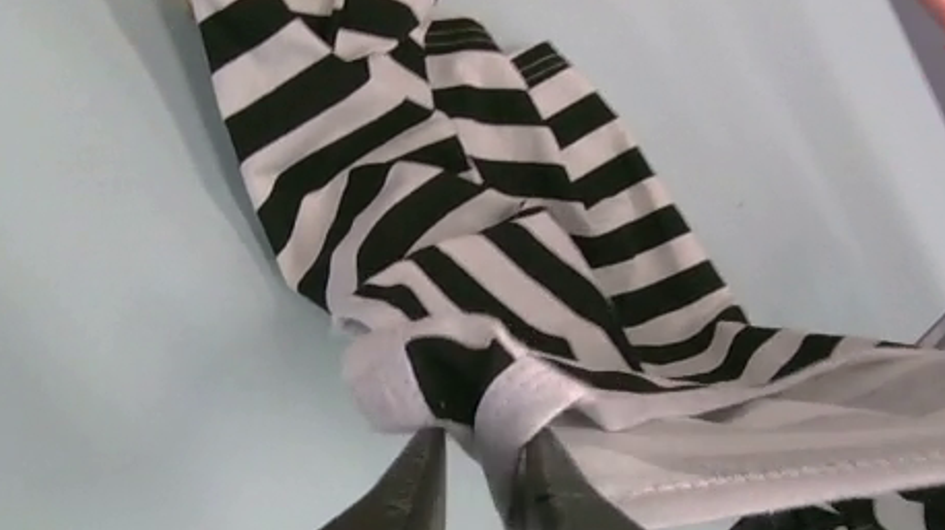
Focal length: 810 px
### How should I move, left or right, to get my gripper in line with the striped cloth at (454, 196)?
Going by the photo, left.

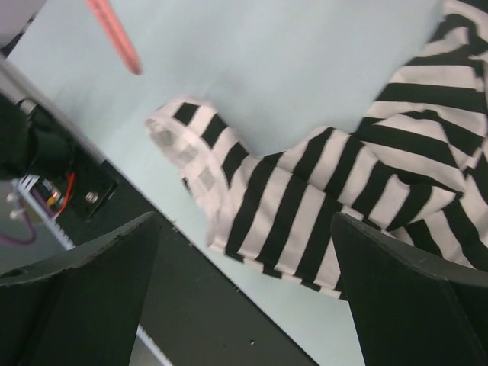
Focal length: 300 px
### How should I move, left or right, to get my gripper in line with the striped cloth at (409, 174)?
Going by the photo, right.

